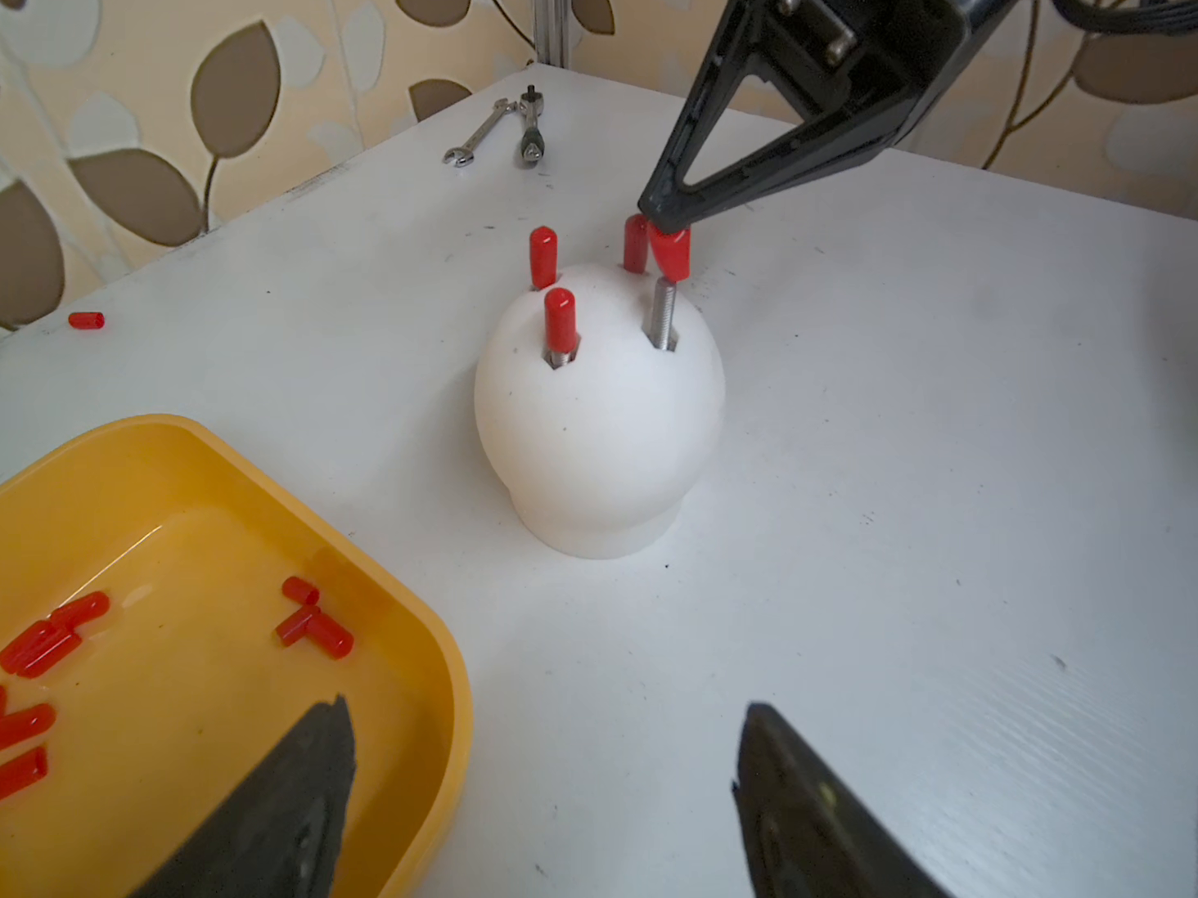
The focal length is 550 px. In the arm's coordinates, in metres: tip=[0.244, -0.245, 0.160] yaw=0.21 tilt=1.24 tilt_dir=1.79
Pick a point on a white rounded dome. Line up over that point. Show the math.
White rounded dome: at (596, 443)
Where the gripper would land: (563, 869)
Gap right in the image ≈ 0.019 m
Gap up in the image ≈ 0.114 m
Image right, in the arm's axes = (cos(yaw), sin(yaw)) = (cos(0.21), sin(0.21)) = (0.978, 0.208)
Image up, in the arm's axes = (-sin(yaw), cos(yaw)) = (-0.208, 0.978)
Move = gap right × image right + gap up × image up = 0.019 × (0.978, 0.208) + 0.114 × (-0.208, 0.978) = (-0.005, 0.115) m
Goal = tip + move = (0.244, -0.245) + (-0.005, 0.115) = (0.239, -0.130) m
Distance to move = √((-0.005)² + 0.115²) = 0.115 m
Already lined up (within 0.02 m)? 0.115 ≥ 0.02, so no
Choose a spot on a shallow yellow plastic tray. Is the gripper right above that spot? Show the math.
Shallow yellow plastic tray: at (184, 613)
Where the gripper would land: (563, 869)
Gap right in the image ≈ -0.183 m
Gap up in the image ≈ 0.095 m
Image right, in the arm's axes = (cos(yaw), sin(yaw)) = (cos(0.21), sin(0.21)) = (0.978, 0.208)
Image up, in the arm's axes = (-sin(yaw), cos(yaw)) = (-0.208, 0.978)
Move = gap right × image right + gap up × image up = -0.183 × (0.978, 0.208) + 0.095 × (-0.208, 0.978) = (-0.199, 0.055) m
Goal = tip + move = (0.244, -0.245) + (-0.199, 0.055) = (0.045, -0.190) m
Distance to move = √((-0.199)² + 0.055²) = 0.206 m
Lined up (within 0.02 m)? 0.206 ≥ 0.02, so no
